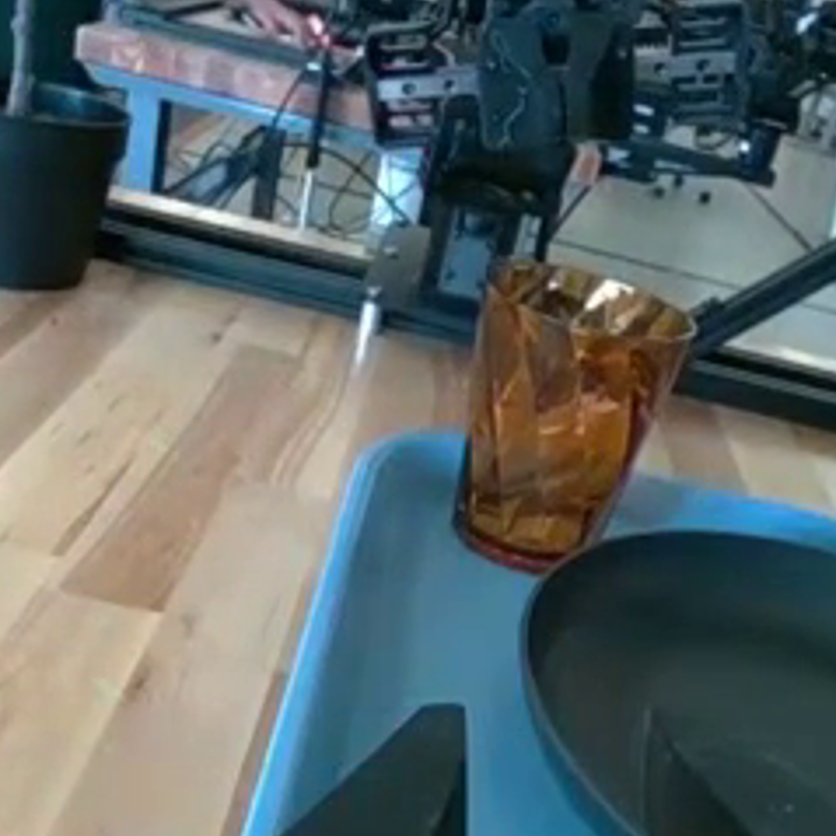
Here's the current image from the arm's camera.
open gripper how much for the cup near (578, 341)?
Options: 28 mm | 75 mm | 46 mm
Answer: 75 mm
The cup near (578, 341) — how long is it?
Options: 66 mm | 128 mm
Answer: 128 mm
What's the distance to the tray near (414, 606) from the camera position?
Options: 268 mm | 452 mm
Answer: 452 mm
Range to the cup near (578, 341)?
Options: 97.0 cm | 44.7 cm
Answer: 44.7 cm
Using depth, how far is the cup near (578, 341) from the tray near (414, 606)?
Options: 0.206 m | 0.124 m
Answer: 0.124 m
